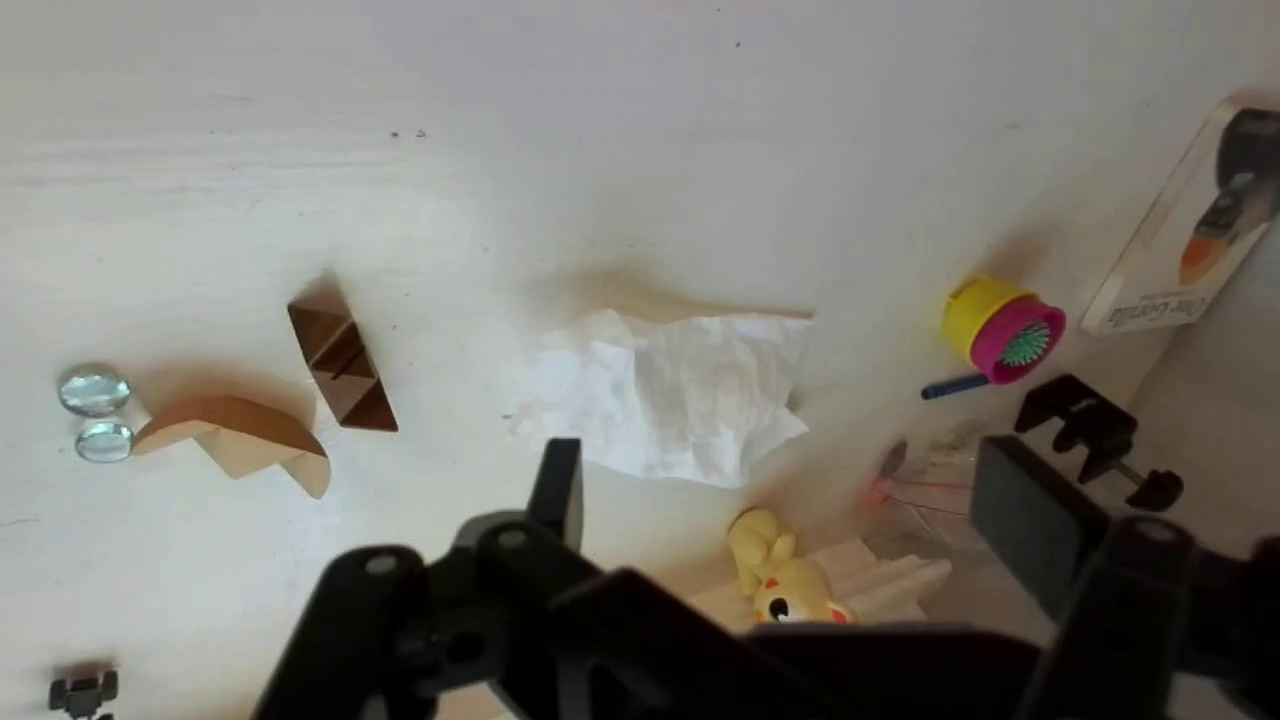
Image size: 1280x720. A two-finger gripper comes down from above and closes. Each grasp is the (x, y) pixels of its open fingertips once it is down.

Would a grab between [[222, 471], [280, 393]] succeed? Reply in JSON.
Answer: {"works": true}

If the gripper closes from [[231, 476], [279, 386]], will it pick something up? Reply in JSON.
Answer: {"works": true}

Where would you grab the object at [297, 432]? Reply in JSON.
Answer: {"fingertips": [[214, 471], [274, 390]]}

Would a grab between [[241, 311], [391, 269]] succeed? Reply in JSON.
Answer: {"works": false, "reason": "slips"}

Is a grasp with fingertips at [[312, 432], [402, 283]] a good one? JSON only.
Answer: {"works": false, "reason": "blocked"}

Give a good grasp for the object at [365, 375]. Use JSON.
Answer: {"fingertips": [[290, 383], [395, 347]]}

